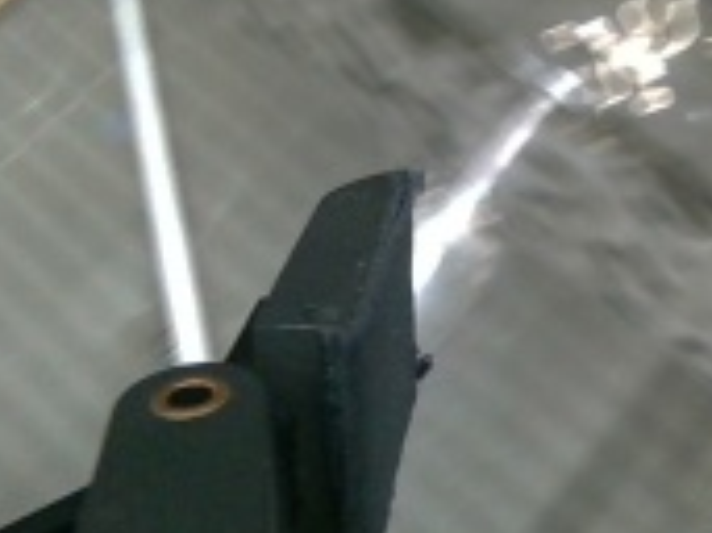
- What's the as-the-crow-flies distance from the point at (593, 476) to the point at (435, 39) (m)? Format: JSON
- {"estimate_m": 0.126}
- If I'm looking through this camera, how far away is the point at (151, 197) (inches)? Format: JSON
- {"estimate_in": 9.7}
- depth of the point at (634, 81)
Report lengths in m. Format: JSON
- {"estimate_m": 0.238}
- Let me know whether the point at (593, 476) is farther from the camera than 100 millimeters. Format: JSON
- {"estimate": true}
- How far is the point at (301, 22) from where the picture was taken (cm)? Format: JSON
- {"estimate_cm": 25.9}
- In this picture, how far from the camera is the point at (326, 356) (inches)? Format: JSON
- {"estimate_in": 2.9}
